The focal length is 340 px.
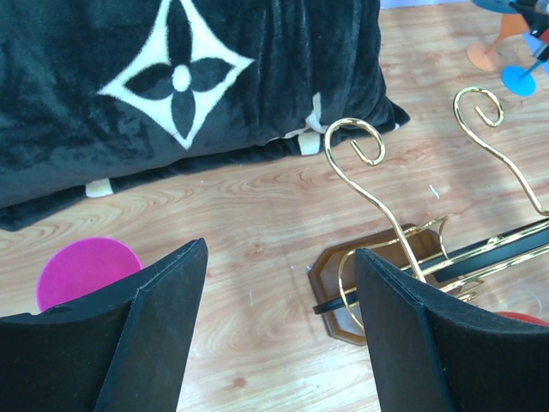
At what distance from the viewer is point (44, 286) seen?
27.6 centimetres

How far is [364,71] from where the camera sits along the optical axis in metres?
0.420

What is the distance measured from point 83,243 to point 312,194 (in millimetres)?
325

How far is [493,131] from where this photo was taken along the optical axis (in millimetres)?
621

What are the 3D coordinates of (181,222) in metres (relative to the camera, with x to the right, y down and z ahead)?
(-0.140, 0.019, 0.477)

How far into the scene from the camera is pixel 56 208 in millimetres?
449

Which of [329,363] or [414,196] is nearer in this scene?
[329,363]

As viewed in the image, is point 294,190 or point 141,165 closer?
point 141,165

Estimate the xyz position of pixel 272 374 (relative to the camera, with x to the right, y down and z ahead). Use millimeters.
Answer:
(-10, 211, 426)

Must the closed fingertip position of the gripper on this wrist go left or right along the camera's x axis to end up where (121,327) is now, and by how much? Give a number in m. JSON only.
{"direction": "left", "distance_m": 0.034}

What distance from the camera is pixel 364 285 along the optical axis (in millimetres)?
130

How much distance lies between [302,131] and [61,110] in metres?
0.294

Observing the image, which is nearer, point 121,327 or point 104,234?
point 121,327

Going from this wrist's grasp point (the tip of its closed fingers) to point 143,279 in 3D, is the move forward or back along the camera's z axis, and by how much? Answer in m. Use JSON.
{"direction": "back", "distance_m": 0.052}

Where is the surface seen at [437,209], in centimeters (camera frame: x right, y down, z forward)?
(25.7, 0.1, 54.5)

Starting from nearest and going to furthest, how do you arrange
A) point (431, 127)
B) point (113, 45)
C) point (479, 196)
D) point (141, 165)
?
point (113, 45)
point (141, 165)
point (479, 196)
point (431, 127)

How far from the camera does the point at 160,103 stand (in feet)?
1.098

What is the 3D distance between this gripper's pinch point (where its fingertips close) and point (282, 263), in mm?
333

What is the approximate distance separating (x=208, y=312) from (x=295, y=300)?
0.386ft

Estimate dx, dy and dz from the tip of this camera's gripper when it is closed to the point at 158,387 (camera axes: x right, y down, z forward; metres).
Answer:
(-0.034, 0.033, -0.054)

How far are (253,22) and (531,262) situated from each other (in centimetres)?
55.2

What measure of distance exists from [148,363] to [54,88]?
30.7 centimetres

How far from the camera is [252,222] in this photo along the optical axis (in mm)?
492

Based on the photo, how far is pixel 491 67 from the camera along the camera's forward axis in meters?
0.678

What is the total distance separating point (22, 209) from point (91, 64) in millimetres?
250

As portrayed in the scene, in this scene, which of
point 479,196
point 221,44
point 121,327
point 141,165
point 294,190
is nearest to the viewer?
point 121,327

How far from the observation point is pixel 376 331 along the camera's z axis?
4.46 inches
